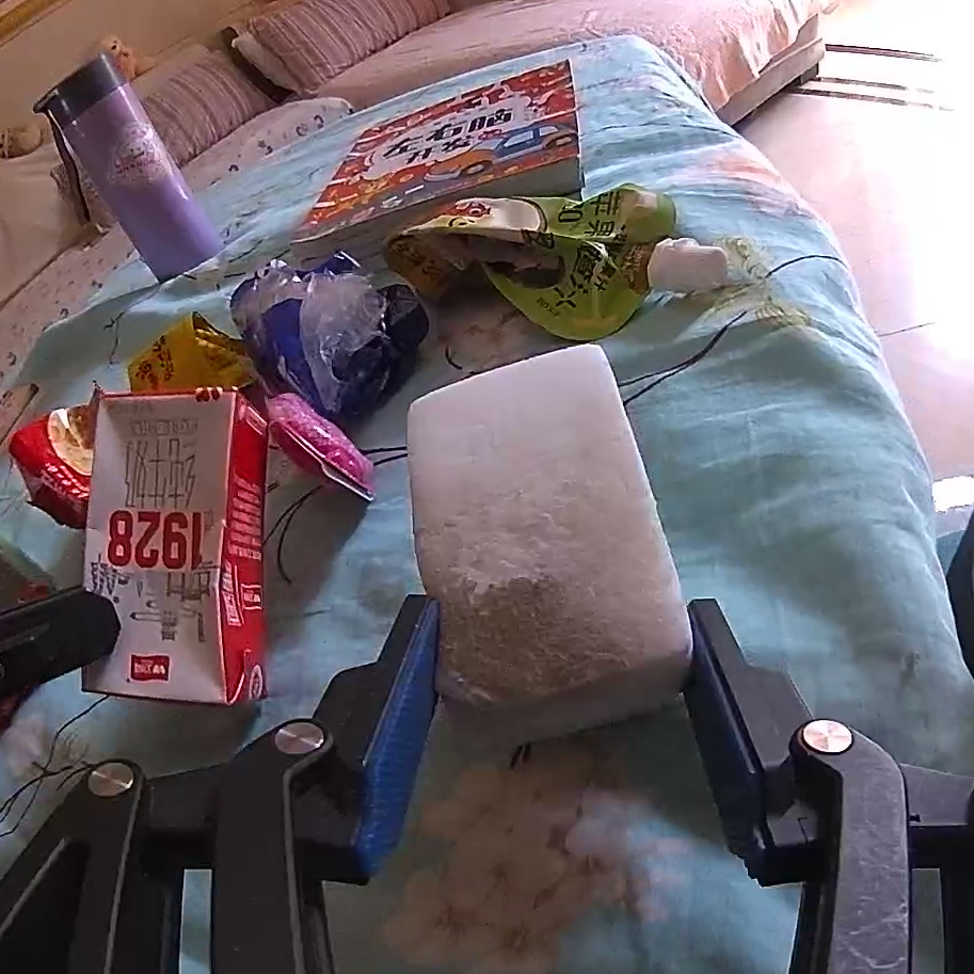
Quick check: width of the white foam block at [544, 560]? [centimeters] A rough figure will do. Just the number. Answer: 4
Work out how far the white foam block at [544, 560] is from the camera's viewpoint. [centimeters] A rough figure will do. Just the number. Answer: 12
